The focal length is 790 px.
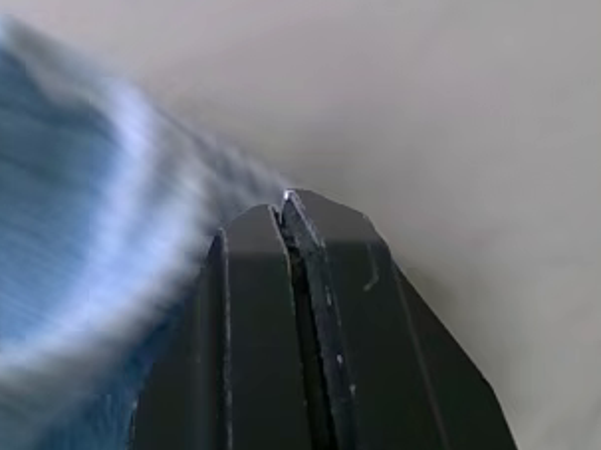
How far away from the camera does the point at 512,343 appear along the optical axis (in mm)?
170

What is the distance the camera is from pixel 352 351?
0.067 metres

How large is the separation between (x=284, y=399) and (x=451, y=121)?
0.167m

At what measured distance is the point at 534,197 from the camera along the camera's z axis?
19.5 cm

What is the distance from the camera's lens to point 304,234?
0.264 ft

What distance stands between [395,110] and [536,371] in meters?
0.091

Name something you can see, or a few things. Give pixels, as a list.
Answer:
- towel (40, 193)

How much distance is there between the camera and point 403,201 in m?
0.203

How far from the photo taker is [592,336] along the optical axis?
0.167 meters

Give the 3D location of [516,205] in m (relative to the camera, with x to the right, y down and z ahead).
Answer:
(0.051, -0.005, 0.194)

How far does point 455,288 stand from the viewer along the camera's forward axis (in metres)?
0.183

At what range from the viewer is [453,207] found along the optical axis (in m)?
0.198

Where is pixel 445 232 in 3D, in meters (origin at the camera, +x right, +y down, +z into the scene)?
(0.034, 0.001, 0.194)

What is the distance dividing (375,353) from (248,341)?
0.011 meters
